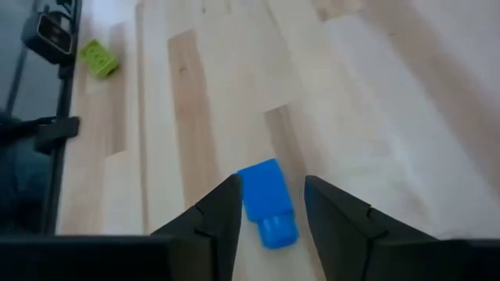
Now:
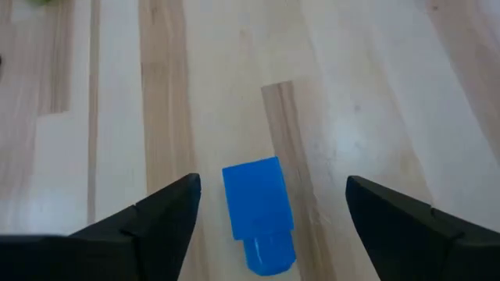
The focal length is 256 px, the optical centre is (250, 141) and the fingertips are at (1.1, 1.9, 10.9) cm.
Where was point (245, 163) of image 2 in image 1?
[253, 165]
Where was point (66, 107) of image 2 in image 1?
[124, 147]
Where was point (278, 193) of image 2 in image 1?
[279, 185]
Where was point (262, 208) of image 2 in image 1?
[267, 196]
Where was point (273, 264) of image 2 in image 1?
[278, 238]
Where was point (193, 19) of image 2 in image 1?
[210, 70]
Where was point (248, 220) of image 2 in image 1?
[258, 206]
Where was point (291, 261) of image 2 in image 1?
[293, 236]
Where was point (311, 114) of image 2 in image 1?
[303, 126]
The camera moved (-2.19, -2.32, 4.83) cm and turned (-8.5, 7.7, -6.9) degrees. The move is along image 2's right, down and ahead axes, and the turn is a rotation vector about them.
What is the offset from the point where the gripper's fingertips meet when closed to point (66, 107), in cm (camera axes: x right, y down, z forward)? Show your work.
In image 1: (124, 147)
Lens distortion: small
Corrected for the turn = (124, 147) rotated by (8.5, -7.7, 6.9) degrees = (79, 89)
Parallax in y = 89 - 107 = -18 px
Pixels from centre = 89 - 141 = -52 px
Depth = (focal length × move down - pixels from centre × move ahead) / parallax = (256 × (-2.32) - (-52) × 4.83) / (-18) = (-593.92 - (-251.16)) / (-18) = -342.76 / (-18) = 19.0 cm
Right of the camera ≈ -13.8 cm
Down from the camera ≈ -2.6 cm
From the fingertips = (right, down, depth) - fingertips = (-13.8, -2.6, 19.0) - (1.1, 1.9, 10.9) = (-14.9, -4.5, 8.1) cm
Would the fingertips close on that exact spot? no
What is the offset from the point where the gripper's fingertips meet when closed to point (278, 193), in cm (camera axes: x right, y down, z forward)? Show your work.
In image 1: (279, 185)
Lens distortion: small
Corrected for the turn = (279, 185) rotated by (8.5, -7.7, 6.9) degrees = (241, 148)
Parallax in y = 148 - 193 = -45 px
Pixels from centre = 148 - 141 = 7 px
Depth = (focal length × move down - pixels from centre × move ahead) / parallax = (256 × (-2.32) - 7 × 4.83) / (-45) = (-593.92 - 33.81) / (-45) = -627.73 / (-45) = 13.9 cm
Right of the camera = (x - centre x) × depth / focal length = (278 - 250) × 13.9 / 256 = 1.5 cm
Down from the camera = (y - centre y) × depth / focal length = (193 - 141) × 13.9 / 256 = 2.8 cm
From the fingertips = (right, down, depth) - fingertips = (1.5, 2.8, 13.9) - (1.1, 1.9, 10.9) = (0.4, 0.9, 3.0) cm
Would the fingertips close on that exact spot? no
